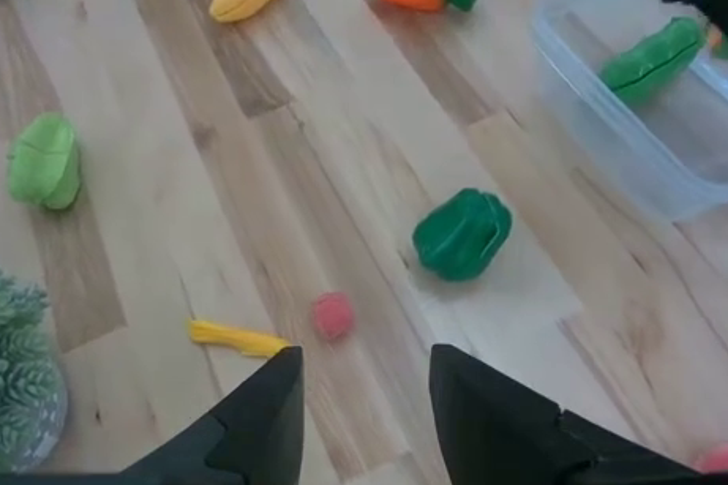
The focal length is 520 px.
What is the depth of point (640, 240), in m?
0.319
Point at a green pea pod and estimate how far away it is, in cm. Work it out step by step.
Pixel: (638, 73)
Opposite edges: (644, 40), (670, 80)
Size in pixels = √((670 − 644)² + (80 − 40)²) = 48 px
Physical size ≈ 3.2 cm
Depth = focal length × physical size ÷ size in pixels = 520 × 3.2 ÷ 48 = 34.7 cm
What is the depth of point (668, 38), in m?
0.338
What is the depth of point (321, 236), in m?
0.346
